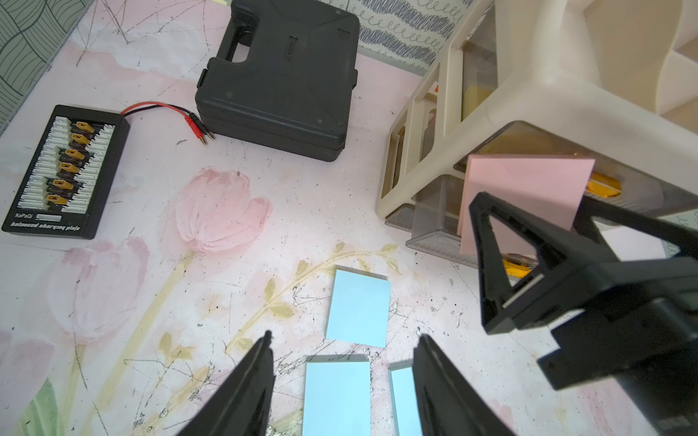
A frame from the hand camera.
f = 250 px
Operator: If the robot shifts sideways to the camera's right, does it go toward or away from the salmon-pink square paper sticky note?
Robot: Toward
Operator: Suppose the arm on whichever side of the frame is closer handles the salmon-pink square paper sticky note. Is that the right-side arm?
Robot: Yes
